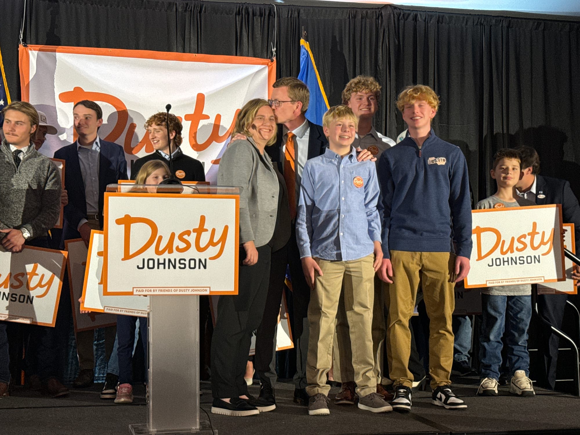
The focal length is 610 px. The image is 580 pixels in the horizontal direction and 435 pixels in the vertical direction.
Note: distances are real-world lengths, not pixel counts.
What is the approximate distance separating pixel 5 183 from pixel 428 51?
3.30m

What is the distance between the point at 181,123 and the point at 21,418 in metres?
2.22

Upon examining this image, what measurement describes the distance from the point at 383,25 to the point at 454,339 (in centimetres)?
246

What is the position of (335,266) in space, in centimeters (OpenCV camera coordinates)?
(24, 26, 322)

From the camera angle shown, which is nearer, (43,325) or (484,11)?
(43,325)

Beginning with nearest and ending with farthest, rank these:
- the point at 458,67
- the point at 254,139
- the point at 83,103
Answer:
the point at 254,139
the point at 83,103
the point at 458,67

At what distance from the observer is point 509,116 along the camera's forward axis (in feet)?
16.6

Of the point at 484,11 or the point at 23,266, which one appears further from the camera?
the point at 484,11

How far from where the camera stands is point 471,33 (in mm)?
5023

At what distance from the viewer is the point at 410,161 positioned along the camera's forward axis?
11.2ft

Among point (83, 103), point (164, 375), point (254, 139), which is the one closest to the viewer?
point (164, 375)

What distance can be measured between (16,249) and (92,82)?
1.37 meters

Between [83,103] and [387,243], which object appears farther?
[83,103]

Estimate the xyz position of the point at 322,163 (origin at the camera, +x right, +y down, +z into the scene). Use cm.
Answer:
(18, -29, 332)

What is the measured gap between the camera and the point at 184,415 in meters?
2.61

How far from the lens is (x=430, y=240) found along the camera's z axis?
3.33 metres

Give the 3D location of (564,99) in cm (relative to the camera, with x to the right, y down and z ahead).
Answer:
(233, -100, 520)

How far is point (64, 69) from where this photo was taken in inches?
166

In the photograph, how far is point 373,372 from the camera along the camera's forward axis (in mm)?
3201

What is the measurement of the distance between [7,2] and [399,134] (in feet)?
9.85

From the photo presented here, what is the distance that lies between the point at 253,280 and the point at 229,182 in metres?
0.52

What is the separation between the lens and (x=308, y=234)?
10.9 feet

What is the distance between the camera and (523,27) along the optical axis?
5.12 m
